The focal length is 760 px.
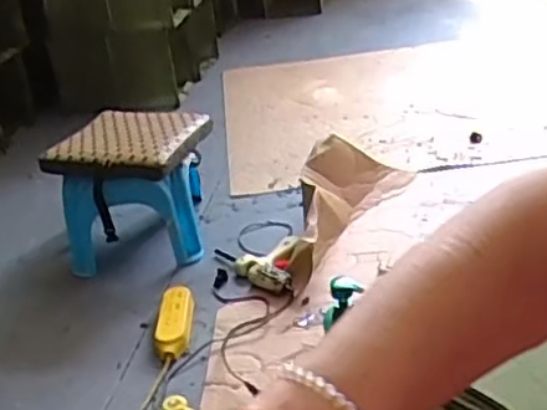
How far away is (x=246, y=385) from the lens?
1269 mm

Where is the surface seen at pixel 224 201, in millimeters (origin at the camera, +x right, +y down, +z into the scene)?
(-121, -8, 1881)

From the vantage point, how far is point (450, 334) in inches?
13.60

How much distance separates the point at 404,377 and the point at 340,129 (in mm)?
1942

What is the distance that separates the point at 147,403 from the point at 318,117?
119.5 centimetres

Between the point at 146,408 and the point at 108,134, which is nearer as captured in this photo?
the point at 146,408

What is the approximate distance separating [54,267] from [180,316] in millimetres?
373

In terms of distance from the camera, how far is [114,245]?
64.98 inches

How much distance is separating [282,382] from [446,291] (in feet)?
0.282

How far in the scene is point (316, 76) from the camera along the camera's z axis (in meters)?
2.493

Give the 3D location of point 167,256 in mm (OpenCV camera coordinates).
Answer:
(-230, 112, 1659)

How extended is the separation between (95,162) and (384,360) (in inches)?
50.89

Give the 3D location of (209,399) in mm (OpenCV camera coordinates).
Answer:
(-105, 320, 1259)

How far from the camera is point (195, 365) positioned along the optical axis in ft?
4.373

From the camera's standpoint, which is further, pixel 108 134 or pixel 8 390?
pixel 108 134

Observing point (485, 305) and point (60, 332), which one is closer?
point (485, 305)

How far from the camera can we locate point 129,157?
153.4 centimetres

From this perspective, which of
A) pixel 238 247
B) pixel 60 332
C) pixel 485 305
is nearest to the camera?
pixel 485 305

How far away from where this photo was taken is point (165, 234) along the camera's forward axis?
170.9 cm

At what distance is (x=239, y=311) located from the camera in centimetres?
146.2

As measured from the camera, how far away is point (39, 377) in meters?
1.358

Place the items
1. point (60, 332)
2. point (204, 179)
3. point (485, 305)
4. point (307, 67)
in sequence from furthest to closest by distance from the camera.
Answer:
point (307, 67), point (204, 179), point (60, 332), point (485, 305)

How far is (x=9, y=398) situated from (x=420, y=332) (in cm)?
114.9
